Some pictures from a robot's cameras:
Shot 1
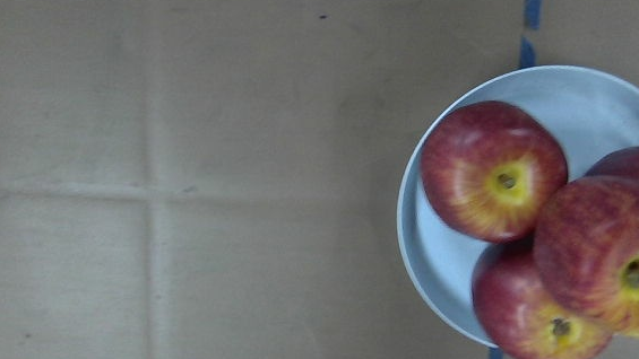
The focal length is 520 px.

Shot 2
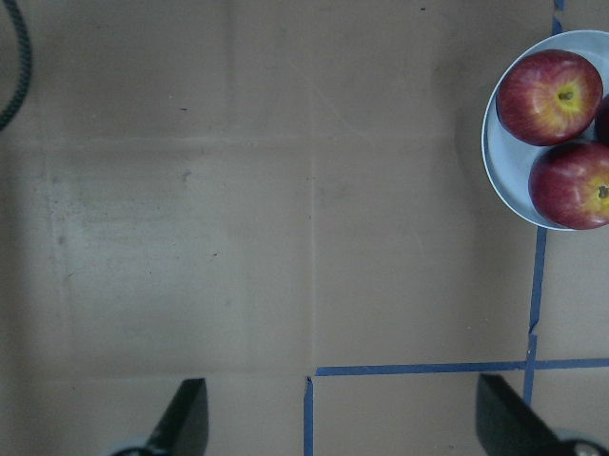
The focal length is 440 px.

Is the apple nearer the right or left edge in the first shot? right
